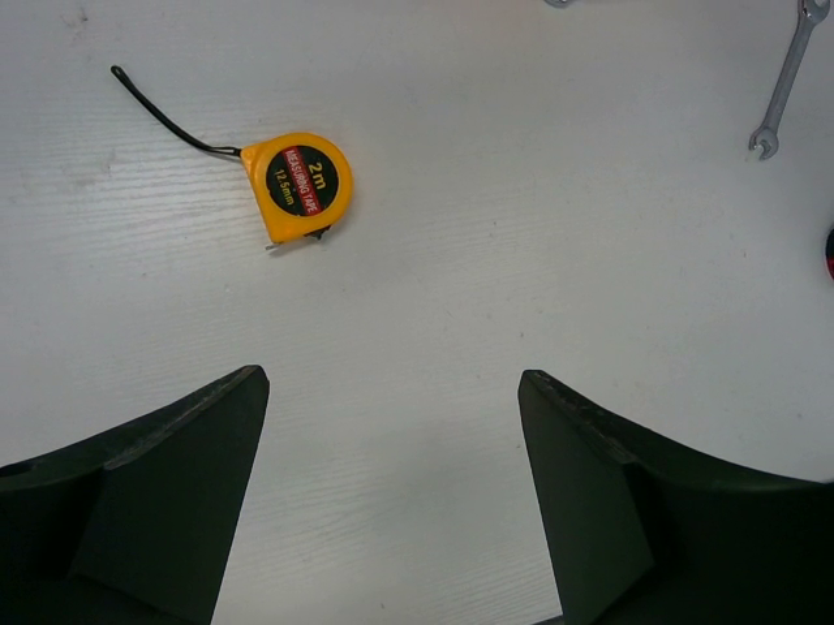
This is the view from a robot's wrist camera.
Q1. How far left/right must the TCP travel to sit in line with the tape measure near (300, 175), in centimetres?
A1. Around 5.8 cm left.

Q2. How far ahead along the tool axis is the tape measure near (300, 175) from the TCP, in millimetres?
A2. 161 mm in the pointing direction.

